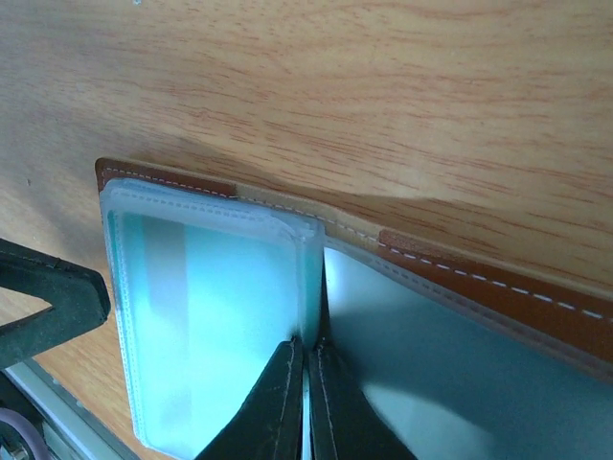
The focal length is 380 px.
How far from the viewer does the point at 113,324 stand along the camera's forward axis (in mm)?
163

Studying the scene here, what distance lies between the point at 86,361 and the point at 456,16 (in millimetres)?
215

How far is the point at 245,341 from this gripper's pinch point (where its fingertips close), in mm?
17

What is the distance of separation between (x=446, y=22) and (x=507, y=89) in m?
0.01

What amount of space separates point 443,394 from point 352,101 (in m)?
0.07

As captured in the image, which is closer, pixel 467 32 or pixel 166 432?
pixel 467 32

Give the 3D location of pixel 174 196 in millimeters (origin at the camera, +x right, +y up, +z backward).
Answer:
(-34, 8, -98)

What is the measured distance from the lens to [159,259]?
105mm

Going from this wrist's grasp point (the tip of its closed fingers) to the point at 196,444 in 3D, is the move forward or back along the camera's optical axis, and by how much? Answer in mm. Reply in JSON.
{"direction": "forward", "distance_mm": 29}

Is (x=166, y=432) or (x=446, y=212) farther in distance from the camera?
(x=166, y=432)

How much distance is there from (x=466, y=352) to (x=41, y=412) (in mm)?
290

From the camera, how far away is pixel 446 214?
0.237 ft

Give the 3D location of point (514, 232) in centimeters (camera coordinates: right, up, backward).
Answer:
(3.8, -0.1, -6.7)

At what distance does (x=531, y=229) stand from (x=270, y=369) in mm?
55

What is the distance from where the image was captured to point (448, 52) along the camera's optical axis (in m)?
0.07

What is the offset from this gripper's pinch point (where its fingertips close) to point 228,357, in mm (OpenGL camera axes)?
(-21, -2, -8)

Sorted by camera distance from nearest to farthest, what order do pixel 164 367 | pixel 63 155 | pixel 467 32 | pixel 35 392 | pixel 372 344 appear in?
pixel 467 32 → pixel 372 344 → pixel 164 367 → pixel 63 155 → pixel 35 392

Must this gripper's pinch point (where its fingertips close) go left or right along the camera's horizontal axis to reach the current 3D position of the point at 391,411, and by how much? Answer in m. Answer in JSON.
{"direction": "right", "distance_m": 0.020}

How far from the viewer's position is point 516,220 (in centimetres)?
6.6

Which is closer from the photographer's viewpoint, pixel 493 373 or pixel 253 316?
pixel 493 373

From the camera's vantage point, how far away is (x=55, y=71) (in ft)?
0.44

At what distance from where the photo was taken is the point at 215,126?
0.10 metres

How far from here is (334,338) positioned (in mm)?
90

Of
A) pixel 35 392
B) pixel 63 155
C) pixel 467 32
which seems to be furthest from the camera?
pixel 35 392

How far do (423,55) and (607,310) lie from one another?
0.176ft

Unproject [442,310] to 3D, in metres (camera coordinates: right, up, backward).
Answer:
(0.028, -0.017, -0.075)

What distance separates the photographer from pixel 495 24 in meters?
0.06
